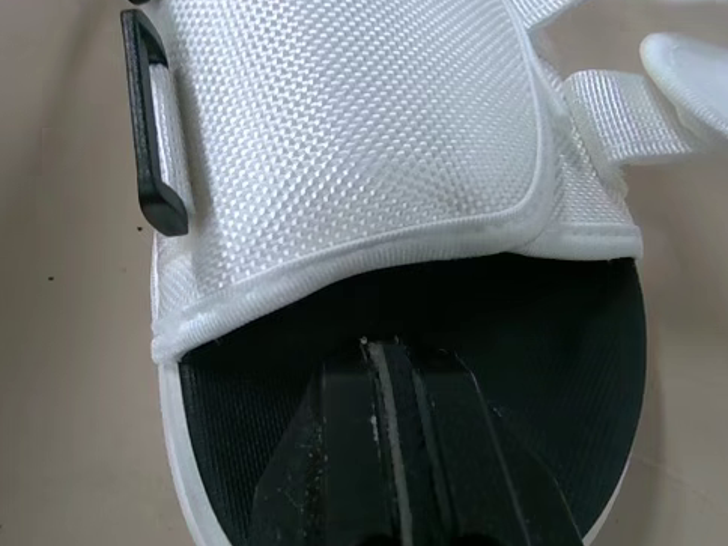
[request] Can you tell if point (217, 384) is more than 16cm away from the camera? (Y/N)
[reply] N
[request] Out of point (286, 268) and point (569, 239), which is closer in?
[reply] Point (286, 268) is closer.
[request] How far away does point (266, 124) sit from the point where this was shot? In cm, please.
[reply] 9cm, roughly.
[request] Determine the distance from point (286, 268) to point (569, 239). In cm, please.
[reply] Looks like 6cm.
[request] Compute the depth of point (539, 15) in camera coordinates. In cm, please.
[reply] About 14cm.
[request] Guess how far point (461, 461) is from the lens. In cm, please.
[reply] Maybe 6cm.
[request] Distance from point (600, 185) to point (461, 461)? In cm, please.
[reply] It comes to 8cm.
